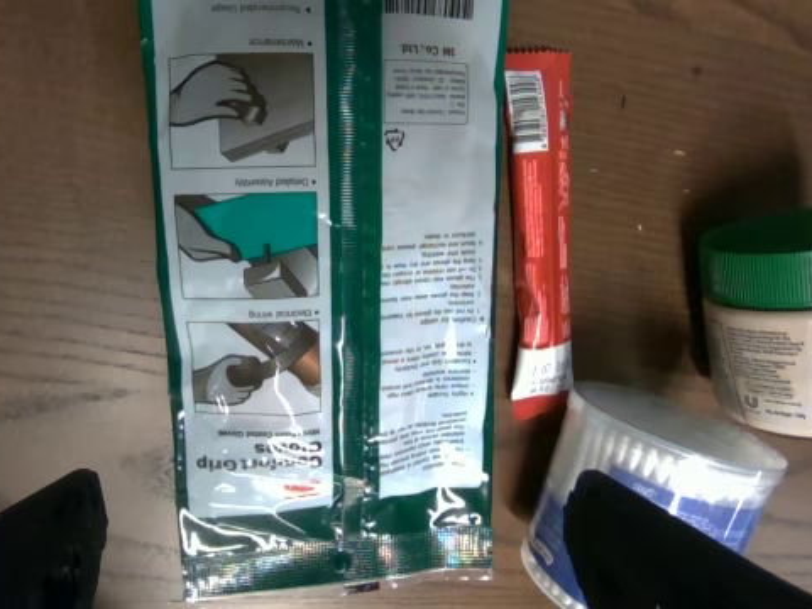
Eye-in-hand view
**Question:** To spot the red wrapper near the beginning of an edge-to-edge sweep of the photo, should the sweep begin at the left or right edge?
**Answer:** right

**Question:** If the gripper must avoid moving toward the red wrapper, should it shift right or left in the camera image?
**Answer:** left

